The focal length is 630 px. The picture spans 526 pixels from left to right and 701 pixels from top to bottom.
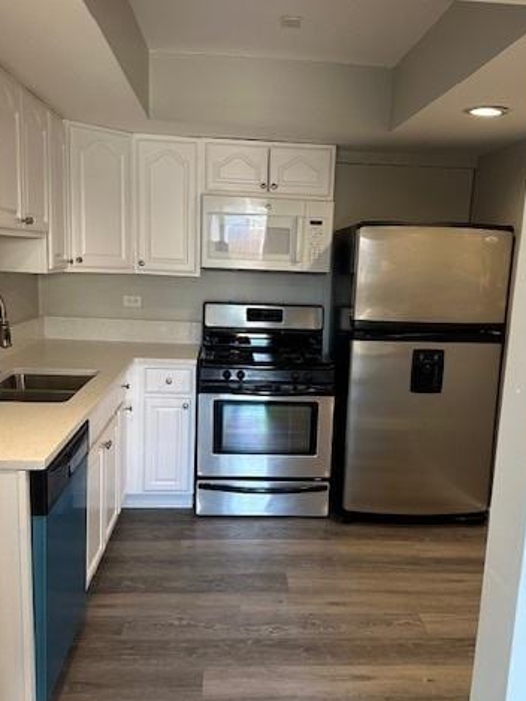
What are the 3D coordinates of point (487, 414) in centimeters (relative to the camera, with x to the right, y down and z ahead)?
(131, 37, 362)

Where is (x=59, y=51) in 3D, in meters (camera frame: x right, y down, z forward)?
(-0.73, -1.06, 2.33)

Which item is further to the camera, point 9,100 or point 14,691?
point 9,100

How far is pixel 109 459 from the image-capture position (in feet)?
9.59

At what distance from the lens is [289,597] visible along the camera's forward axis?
2767mm

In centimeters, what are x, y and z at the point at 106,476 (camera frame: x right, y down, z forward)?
(-71, 57, 285)

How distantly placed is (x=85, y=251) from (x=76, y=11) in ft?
6.01

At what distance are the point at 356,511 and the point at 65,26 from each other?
9.06 ft

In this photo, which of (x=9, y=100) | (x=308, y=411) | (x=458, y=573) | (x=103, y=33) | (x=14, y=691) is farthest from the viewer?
(x=308, y=411)

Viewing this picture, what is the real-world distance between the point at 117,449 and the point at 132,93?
5.47ft

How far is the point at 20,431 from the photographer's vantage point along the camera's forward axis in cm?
200

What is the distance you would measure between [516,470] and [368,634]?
1883mm

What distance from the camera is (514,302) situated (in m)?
0.95

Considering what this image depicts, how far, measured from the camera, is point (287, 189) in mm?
3836

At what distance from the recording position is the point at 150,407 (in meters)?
3.56

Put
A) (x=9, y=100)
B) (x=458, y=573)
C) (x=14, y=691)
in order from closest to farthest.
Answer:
(x=14, y=691) < (x=9, y=100) < (x=458, y=573)

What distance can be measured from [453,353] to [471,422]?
0.42 m

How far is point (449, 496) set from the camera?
3637 mm

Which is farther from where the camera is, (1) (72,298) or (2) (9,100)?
(1) (72,298)

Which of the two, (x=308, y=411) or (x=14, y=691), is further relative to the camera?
(x=308, y=411)

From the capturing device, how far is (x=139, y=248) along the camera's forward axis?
12.5ft

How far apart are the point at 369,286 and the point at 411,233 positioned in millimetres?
357

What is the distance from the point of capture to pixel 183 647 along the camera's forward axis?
93.0 inches
